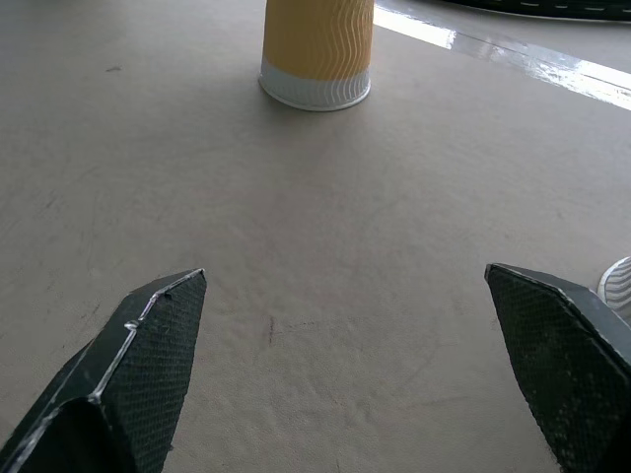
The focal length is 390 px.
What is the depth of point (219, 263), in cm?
15.8
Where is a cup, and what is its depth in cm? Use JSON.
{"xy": [315, 49], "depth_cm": 21.5}
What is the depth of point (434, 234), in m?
0.175
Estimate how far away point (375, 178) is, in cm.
19.6
